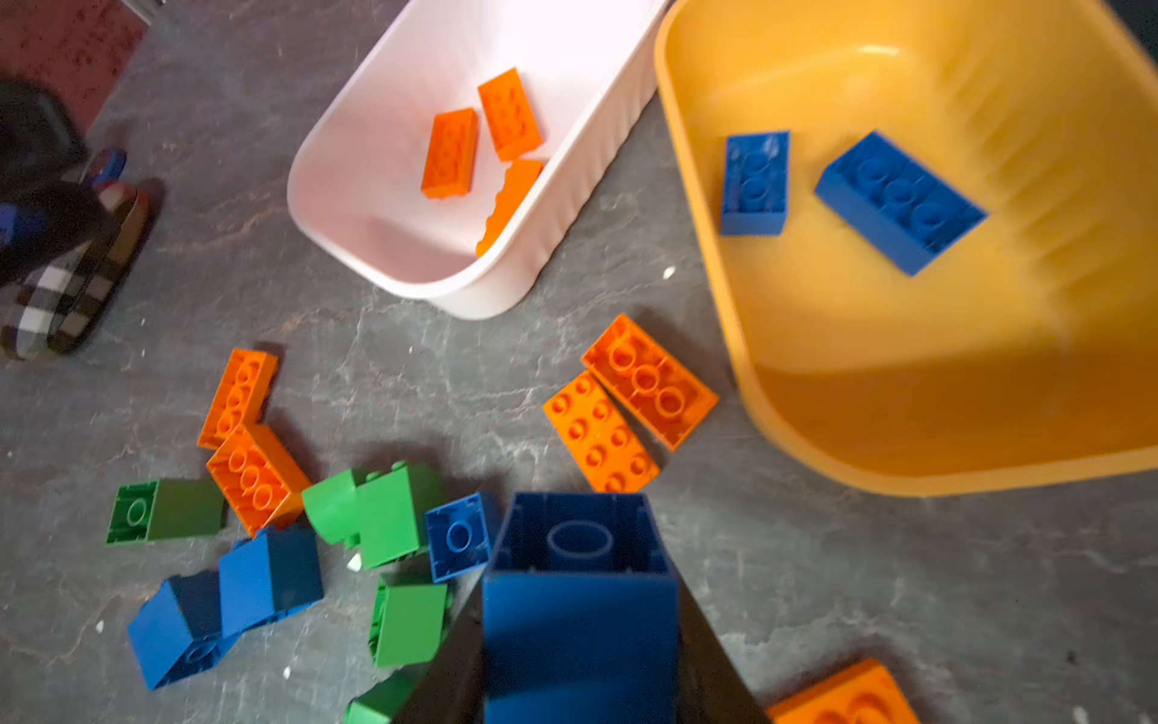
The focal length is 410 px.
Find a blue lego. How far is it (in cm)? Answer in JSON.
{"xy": [894, 202], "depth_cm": 19.5}
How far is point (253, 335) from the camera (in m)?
0.306
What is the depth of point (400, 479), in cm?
20.8
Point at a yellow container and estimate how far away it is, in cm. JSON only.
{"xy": [967, 378], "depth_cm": 18.6}
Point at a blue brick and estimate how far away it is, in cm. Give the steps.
Position in the image: (754, 215)
Edge pixels: (753, 234), (757, 134)
Apparent span = sqrt((757 - 753)^2 + (234 - 134)^2) = 100 px
Real span ≈ 5.2 cm
Depth = focal length * real span / apparent span = 410 * 5.2 / 100 = 21.3 cm
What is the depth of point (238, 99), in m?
0.401
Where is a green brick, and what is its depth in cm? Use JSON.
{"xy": [163, 508], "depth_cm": 23.2}
